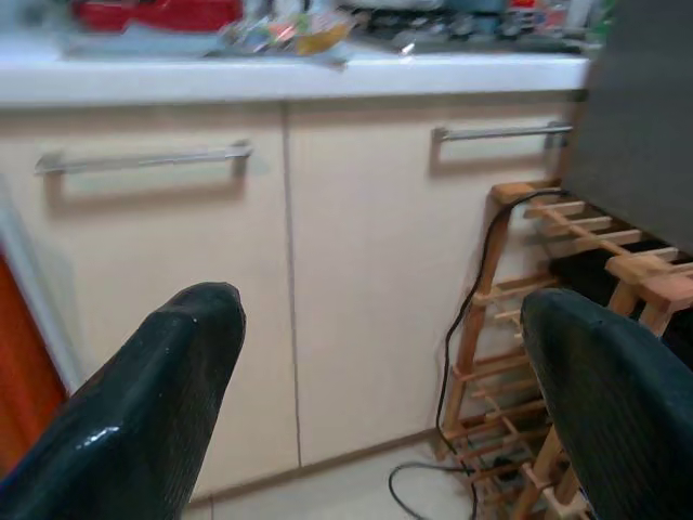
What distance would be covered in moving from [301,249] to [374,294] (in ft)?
0.482

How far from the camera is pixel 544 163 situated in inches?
25.64

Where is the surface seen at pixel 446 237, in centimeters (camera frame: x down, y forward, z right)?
(-3.9, 66.4, 14.7)

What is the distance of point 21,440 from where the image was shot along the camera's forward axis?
528 mm

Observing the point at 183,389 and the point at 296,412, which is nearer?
the point at 183,389

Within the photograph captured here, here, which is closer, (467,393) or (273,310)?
(273,310)

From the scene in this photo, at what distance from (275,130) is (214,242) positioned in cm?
15.5

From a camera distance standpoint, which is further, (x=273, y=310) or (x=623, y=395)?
(x=273, y=310)

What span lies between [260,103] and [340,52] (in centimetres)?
10.7

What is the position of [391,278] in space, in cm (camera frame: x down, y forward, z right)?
(2.3, 67.0, 6.5)

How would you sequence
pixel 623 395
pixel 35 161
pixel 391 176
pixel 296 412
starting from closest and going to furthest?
pixel 623 395 < pixel 35 161 < pixel 391 176 < pixel 296 412

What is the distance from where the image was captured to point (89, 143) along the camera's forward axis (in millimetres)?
439

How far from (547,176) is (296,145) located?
1.279ft

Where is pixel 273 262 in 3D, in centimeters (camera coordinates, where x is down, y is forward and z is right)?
(-0.2, 58.8, -10.0)

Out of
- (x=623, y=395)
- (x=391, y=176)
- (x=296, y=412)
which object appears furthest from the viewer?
(x=296, y=412)

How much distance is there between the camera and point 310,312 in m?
0.655

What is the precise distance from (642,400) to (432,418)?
924 mm

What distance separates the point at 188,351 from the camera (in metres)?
0.072

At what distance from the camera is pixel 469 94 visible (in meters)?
0.552

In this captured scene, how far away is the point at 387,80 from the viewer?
500 millimetres

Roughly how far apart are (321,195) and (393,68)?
0.171m

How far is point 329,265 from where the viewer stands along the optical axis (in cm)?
62.1

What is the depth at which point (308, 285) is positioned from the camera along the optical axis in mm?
626
